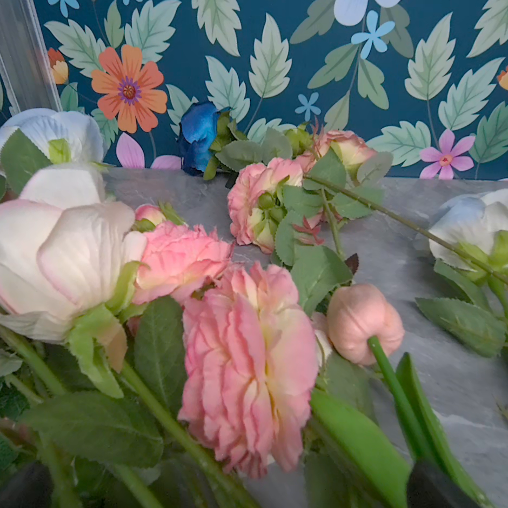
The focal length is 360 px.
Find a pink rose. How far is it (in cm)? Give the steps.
Pixel: (249, 336)
Endpoints: (186, 366), (316, 374)
Apparent size = sqrt((316 - 186)**2 + (374 - 366)**2) = 130 px
True size ~ 4.8 cm
Depth = focal length * true size / apparent size = 360 * 4.8 / 130 = 13.3 cm
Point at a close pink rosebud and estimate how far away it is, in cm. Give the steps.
Pixel: (361, 314)
Endpoints: (330, 340), (391, 305)
Apparent size = sqrt((391 - 330)**2 + (340 - 305)**2) = 70 px
True size ~ 3.5 cm
Depth = focal length * true size / apparent size = 360 * 3.5 / 70 = 18.0 cm
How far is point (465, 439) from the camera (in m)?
0.191
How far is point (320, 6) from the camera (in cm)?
35.0
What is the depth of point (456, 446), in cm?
18.8
